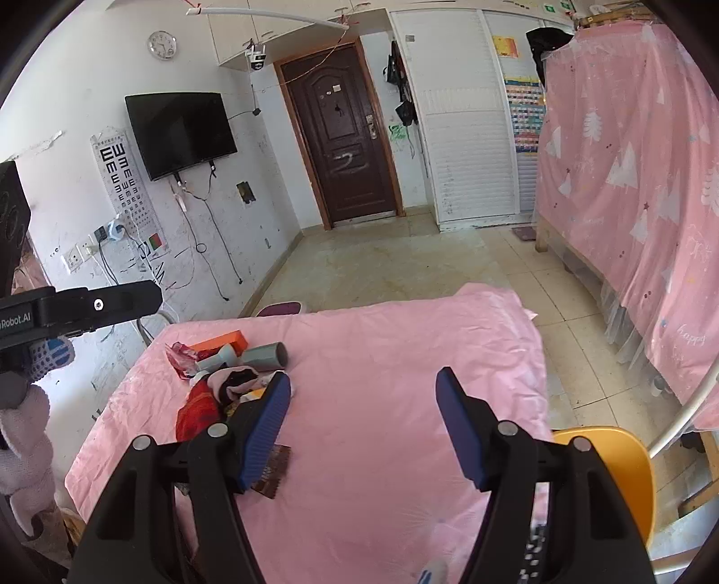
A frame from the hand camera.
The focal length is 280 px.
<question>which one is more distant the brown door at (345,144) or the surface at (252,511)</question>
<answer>The brown door at (345,144)</answer>
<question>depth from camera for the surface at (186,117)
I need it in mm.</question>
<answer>Approx. 1177 mm</answer>
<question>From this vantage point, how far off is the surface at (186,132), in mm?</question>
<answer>Approx. 1205 mm</answer>
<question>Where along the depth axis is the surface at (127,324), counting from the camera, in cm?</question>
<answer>Approx. 90.9 cm</answer>
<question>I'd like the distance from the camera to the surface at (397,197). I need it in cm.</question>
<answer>Approx. 274.8 cm</answer>
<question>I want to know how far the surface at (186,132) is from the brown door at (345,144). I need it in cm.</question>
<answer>Approx. 170.2 cm</answer>
